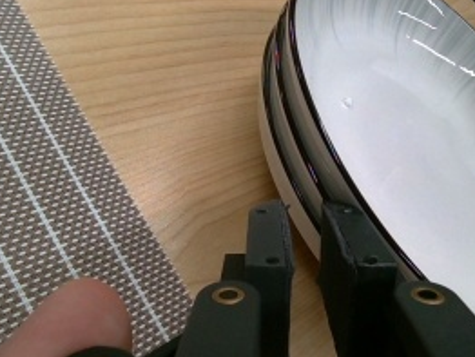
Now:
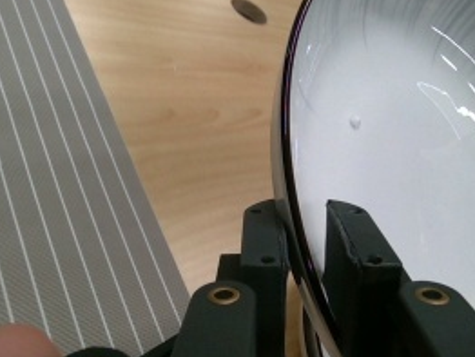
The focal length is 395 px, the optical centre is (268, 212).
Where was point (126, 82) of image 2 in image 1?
out of view
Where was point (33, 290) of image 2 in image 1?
out of view
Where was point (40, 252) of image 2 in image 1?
out of view
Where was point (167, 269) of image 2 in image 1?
[12, 33]
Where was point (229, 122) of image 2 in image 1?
out of view
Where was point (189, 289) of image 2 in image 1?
[60, 70]
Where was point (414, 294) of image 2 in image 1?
on the gripper
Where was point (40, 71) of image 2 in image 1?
out of view
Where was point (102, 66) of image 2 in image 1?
out of view
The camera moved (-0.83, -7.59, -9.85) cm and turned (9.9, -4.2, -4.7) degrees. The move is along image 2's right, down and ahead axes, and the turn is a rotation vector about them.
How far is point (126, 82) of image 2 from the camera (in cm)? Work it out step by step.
Same point in image 1: out of view, so can't triangulate
Depth by eye ≈ 30.9 cm
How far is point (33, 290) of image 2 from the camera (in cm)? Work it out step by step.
Same point in image 1: out of view, so can't triangulate
Depth by eye ≈ 19.7 cm
